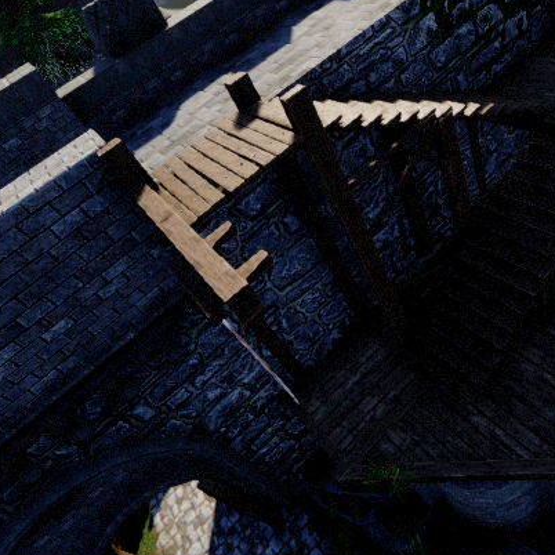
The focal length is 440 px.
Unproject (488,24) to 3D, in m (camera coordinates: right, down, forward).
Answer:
(4.55, -5.46, 8.86)

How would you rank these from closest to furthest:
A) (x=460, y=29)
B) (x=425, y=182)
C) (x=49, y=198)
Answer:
(x=49, y=198) < (x=460, y=29) < (x=425, y=182)

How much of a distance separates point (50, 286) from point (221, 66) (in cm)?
594

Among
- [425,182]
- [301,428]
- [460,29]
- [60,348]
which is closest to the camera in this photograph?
[60,348]

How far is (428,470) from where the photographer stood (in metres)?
8.16

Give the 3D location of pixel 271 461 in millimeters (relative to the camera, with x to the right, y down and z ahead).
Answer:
(-86, 4756, 11719)

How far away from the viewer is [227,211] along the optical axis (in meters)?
7.83

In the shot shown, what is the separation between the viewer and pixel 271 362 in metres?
10.1

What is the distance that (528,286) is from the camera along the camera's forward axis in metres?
7.73

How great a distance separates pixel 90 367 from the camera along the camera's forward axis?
7301 millimetres

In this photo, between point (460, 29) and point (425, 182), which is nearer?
point (460, 29)

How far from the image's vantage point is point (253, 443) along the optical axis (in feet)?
36.2

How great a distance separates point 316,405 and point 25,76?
864 centimetres

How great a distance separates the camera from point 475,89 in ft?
31.2

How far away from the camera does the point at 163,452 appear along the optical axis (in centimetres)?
931

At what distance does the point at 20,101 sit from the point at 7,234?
383 cm

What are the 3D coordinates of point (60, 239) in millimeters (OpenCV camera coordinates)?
(-2863, -521, 6285)

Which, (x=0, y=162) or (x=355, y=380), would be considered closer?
(x=0, y=162)

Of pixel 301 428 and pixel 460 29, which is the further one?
pixel 301 428

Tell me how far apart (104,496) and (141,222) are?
7206 mm

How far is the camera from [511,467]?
24.7 feet

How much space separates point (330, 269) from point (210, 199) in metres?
4.59

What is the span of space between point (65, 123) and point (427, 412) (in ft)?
30.0
